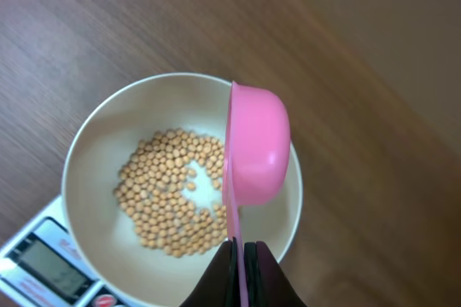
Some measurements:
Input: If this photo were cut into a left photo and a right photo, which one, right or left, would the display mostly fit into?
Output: left
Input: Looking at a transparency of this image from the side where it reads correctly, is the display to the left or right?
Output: left
